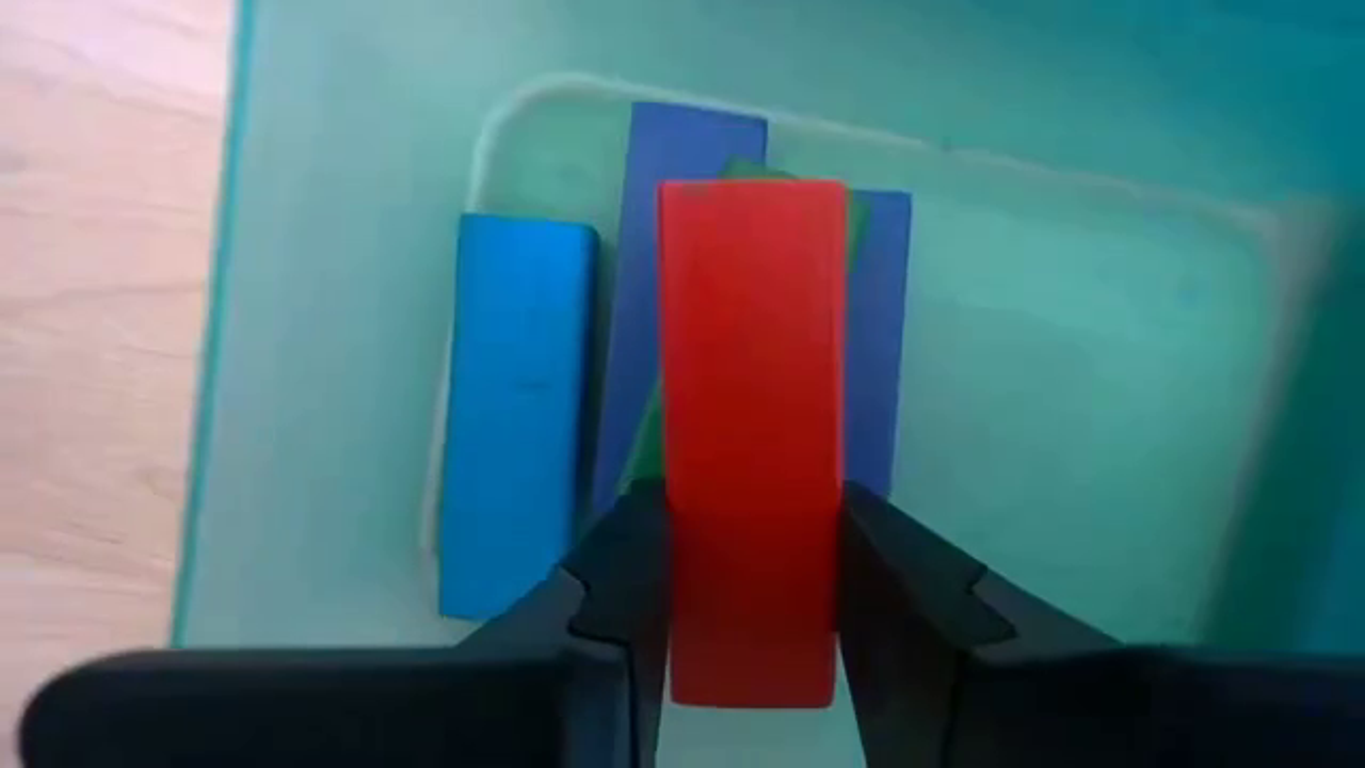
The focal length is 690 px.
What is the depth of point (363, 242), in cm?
13.7
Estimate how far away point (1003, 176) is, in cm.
14.0
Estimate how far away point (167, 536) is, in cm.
14.1
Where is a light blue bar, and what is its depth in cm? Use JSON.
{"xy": [512, 406], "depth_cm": 12.6}
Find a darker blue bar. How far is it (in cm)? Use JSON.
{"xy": [875, 321], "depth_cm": 12.3}
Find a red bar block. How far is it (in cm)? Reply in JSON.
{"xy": [745, 446], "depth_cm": 9.2}
